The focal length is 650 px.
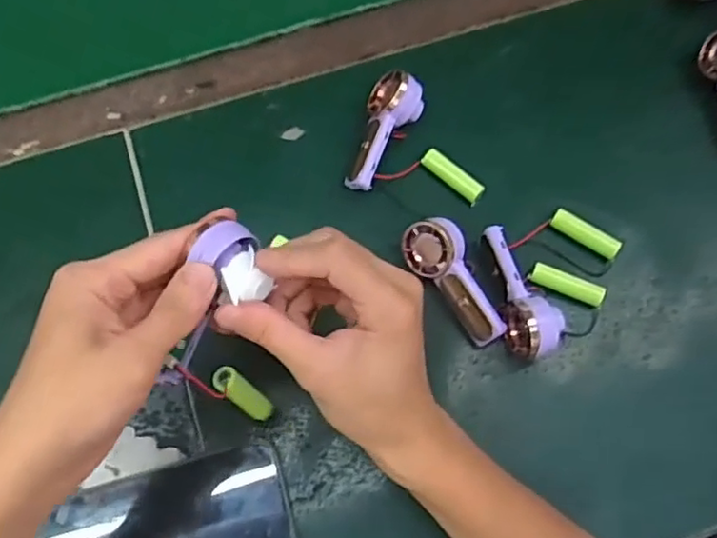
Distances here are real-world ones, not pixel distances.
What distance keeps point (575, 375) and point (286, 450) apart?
0.198 meters

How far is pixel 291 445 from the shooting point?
42.3cm

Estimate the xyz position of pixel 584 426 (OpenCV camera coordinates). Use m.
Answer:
(0.149, 0.103, 0.427)

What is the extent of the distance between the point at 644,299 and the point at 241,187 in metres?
0.299

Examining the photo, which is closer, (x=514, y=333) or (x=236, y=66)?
(x=514, y=333)

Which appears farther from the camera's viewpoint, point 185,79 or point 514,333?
point 185,79

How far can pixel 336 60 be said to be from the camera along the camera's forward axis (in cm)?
51.7

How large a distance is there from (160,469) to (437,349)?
0.200 m

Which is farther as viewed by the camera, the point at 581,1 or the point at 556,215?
the point at 581,1

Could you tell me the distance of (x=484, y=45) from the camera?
51.4 centimetres

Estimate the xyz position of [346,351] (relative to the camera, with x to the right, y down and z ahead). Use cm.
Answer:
(-0.6, 4.0, 31.1)

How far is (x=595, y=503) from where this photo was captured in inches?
16.03

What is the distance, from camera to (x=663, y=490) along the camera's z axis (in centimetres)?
41.3

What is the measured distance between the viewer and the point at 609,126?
0.497m

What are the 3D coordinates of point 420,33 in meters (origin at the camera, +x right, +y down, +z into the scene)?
(0.049, -0.187, 0.519)

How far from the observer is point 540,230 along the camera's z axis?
0.463m

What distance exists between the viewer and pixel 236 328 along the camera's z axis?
31.2 cm

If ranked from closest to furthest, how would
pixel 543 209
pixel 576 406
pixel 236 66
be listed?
pixel 576 406 < pixel 543 209 < pixel 236 66

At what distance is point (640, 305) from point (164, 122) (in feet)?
1.221

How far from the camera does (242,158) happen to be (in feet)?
1.616

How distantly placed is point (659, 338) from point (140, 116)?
0.414 meters

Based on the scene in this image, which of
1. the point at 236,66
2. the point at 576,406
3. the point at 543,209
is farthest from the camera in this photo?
the point at 236,66

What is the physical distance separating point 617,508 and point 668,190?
0.225 metres
